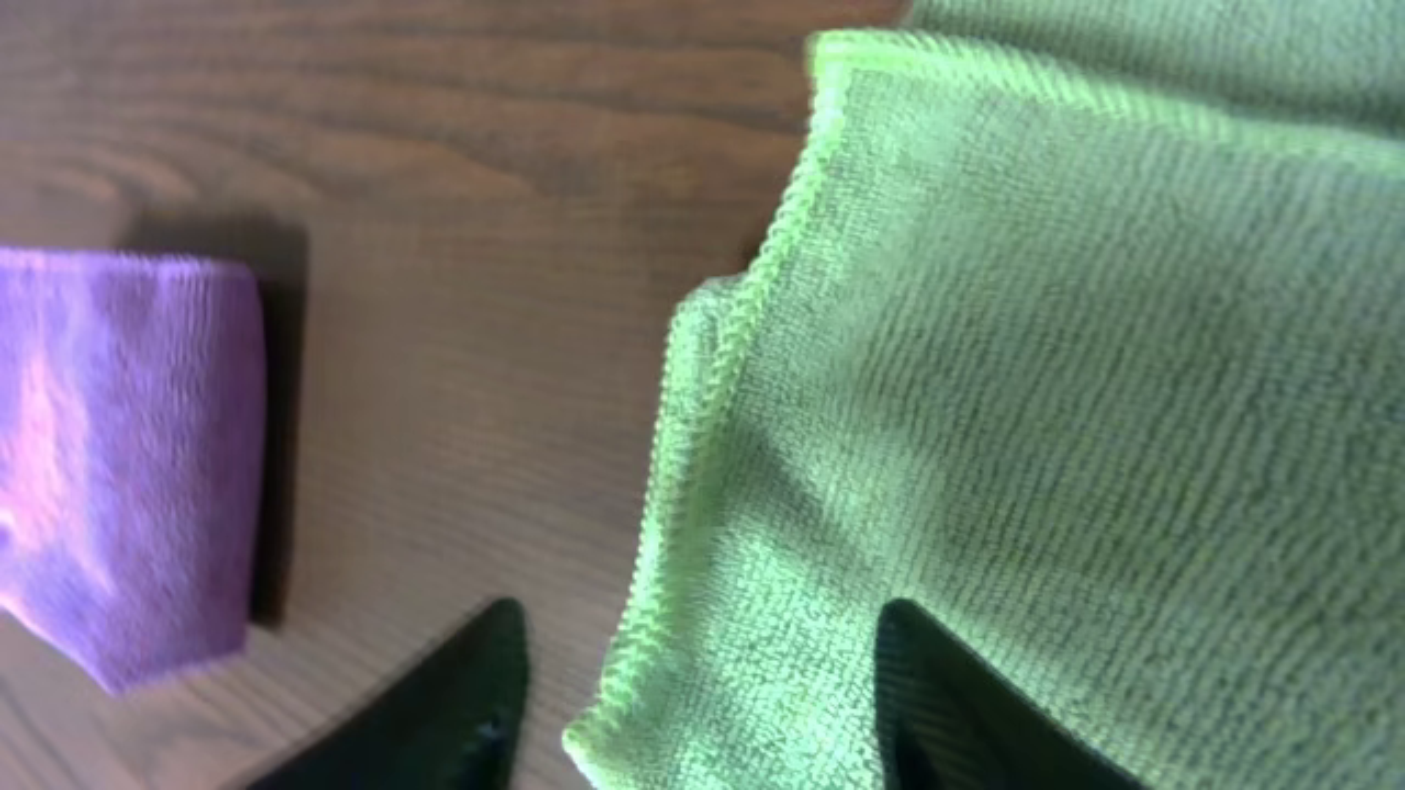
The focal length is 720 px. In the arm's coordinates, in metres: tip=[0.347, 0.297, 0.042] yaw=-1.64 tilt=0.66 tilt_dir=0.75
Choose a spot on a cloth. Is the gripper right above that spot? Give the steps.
Cloth: at (128, 330)
Going straight down, the gripper lands at: (751, 617)
Gap right in the image ≈ -0.192 m
Gap up in the image ≈ 0.052 m
Image right, in the arm's axes = (cos(yaw), sin(yaw)) = (cos(-1.64), sin(-1.64)) = (-0.069, -0.998)
Image up, in the arm's axes = (-sin(yaw), cos(yaw)) = (0.998, -0.069)
Move = gap right * image right + gap up * image up = -0.192 * (-0.069, -0.998) + 0.052 * (0.998, -0.069) = (0.065, 0.188) m
Goal = tip + move = (0.347, 0.297) + (0.065, 0.188) = (0.412, 0.485) m
Length of the move = sqrt(0.065^2 + 0.188^2) = 0.199 m
Lined up (within 0.02 m)? 0.199 >= 0.02, so no
